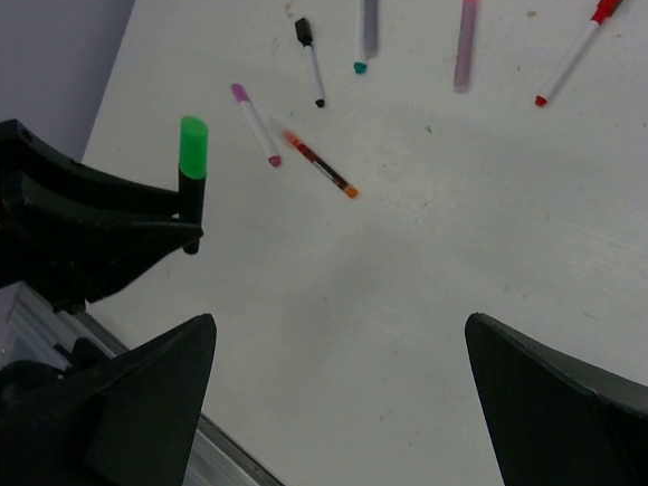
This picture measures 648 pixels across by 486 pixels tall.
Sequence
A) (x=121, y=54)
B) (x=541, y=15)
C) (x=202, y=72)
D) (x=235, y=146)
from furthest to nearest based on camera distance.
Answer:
(x=121, y=54) → (x=202, y=72) → (x=235, y=146) → (x=541, y=15)

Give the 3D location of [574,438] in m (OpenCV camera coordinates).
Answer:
(0.046, 0.036, 0.078)

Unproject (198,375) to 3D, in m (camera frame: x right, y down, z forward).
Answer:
(-0.037, 0.040, 0.131)

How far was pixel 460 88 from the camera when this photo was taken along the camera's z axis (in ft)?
1.268

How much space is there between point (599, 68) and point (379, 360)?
0.301 meters

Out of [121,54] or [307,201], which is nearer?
[307,201]

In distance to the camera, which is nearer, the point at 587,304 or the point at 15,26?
the point at 587,304

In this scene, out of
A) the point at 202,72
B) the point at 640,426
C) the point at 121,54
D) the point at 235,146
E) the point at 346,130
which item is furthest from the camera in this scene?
the point at 121,54

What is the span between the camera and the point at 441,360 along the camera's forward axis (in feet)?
1.215

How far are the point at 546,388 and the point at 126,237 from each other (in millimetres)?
263

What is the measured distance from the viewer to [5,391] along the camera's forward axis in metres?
0.443

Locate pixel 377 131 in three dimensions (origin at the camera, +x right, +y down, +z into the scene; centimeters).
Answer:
(5.2, -10.8, 42.7)

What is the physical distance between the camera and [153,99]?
61.1 centimetres

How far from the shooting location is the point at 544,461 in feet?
0.293

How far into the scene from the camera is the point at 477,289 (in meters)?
0.362

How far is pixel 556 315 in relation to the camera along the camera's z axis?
0.328 metres

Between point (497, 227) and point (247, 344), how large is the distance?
11.28 inches

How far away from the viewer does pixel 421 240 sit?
39.2 centimetres

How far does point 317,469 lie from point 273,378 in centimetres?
9.9

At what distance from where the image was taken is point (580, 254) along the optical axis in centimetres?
32.5

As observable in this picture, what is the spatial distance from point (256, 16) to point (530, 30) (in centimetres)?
31.6

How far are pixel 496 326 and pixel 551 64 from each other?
316 millimetres
